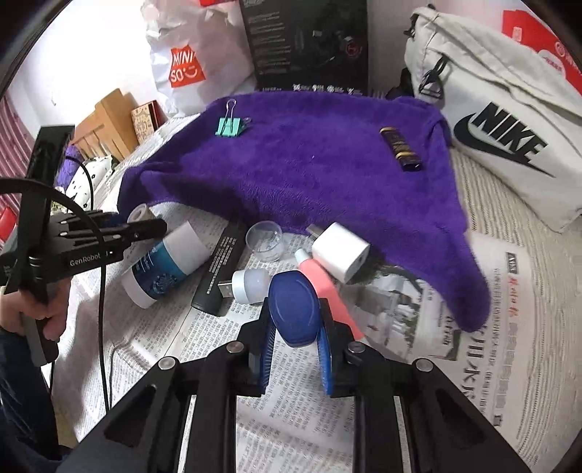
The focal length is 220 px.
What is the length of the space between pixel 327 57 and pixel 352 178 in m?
0.249

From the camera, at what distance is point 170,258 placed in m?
0.144

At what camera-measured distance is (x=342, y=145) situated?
0.750 feet

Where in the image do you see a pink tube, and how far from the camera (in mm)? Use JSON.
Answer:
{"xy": [320, 277], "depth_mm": 143}

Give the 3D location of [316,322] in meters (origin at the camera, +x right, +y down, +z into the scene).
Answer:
(0.009, 0.033, 0.094)

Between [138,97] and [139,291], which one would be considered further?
[138,97]

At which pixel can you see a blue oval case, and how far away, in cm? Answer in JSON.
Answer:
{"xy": [293, 309], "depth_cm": 9.8}

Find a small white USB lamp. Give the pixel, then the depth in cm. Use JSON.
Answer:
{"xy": [247, 286], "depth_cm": 13.6}

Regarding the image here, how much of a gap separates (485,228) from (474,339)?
11.0 centimetres

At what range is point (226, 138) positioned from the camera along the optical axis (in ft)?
0.895

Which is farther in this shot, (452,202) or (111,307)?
(111,307)

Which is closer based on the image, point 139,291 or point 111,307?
point 139,291

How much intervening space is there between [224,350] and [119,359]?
0.146m

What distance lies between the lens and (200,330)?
14.2cm

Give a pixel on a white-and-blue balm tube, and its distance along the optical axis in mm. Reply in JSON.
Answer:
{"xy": [164, 262], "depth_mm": 142}

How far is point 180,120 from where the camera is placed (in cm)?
37.9

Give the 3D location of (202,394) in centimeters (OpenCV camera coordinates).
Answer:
(-2.7, 4.3, 5.0)

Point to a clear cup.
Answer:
(264, 241)

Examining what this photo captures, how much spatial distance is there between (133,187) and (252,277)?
0.658 feet

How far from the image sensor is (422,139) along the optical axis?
20.8 centimetres

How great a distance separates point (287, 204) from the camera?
5.98 inches

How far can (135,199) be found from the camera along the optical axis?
0.712ft

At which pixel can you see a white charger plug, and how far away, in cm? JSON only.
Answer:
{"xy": [340, 251], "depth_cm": 13.5}
